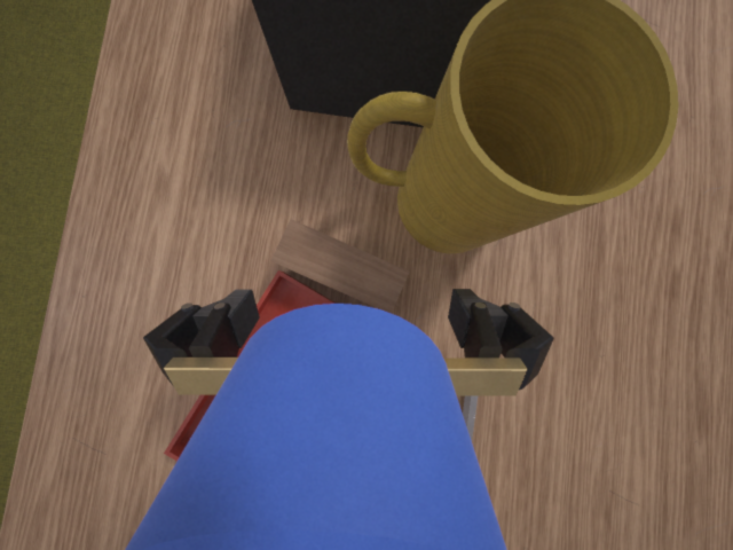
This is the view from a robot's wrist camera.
depth at the block near <340, 266> - 15.9 cm.
depth at the mug near <531, 117> - 14.3 cm.
depth at the surface at <201, 193> - 19.0 cm.
depth at the surface at <132, 111> - 19.2 cm.
depth at the surface at <560, 143> - 13.7 cm.
depth at the surface at <55, 477> - 17.3 cm.
estimated depth of the surface at <584, 348> - 19.4 cm.
nearest to cam (the surface at <29, 20>|the surface at <171, 21>) - The surface at <171, 21>.
